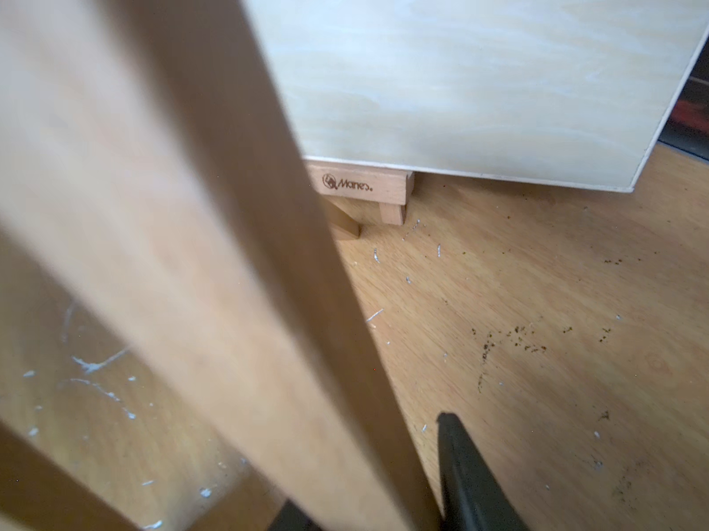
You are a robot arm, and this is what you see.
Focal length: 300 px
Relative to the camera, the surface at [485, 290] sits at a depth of 21cm.
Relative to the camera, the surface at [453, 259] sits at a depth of 23cm.
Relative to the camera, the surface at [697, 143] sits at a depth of 23cm.
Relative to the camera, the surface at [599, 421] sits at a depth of 16cm.
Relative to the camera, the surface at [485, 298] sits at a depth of 21cm.
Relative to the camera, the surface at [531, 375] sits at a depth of 18cm.
